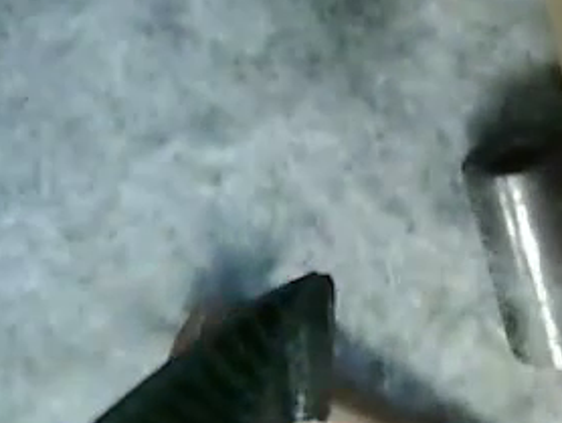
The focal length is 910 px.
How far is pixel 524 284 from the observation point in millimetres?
142

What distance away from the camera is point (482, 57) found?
141 mm

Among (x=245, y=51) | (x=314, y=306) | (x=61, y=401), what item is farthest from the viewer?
(x=61, y=401)

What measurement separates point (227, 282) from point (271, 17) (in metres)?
0.046

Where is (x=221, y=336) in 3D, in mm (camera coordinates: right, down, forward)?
(-7, 15, 113)

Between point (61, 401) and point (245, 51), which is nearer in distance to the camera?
point (245, 51)

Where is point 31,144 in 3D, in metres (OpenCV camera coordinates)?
(-0.039, -0.011, 0.152)

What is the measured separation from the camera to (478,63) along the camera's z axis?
0.465 feet

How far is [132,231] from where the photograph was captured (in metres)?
0.156

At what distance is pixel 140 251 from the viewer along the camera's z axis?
6.19 inches

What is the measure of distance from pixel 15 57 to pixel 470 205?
0.249ft

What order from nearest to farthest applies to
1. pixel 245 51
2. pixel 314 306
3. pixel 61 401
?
1. pixel 314 306
2. pixel 245 51
3. pixel 61 401

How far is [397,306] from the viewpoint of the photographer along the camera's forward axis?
0.158 m

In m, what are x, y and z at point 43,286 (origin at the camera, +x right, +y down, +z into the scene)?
(-0.039, 0.012, 0.161)

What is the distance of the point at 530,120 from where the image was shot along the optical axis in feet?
0.474

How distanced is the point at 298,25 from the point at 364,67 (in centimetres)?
1.2

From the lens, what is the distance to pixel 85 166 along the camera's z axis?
15.2 centimetres

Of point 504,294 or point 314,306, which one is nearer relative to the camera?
point 314,306

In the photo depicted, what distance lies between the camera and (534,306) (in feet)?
0.469

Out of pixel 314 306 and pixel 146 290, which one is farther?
pixel 146 290

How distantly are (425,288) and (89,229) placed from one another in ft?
0.186

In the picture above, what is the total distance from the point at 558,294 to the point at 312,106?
4.9 centimetres
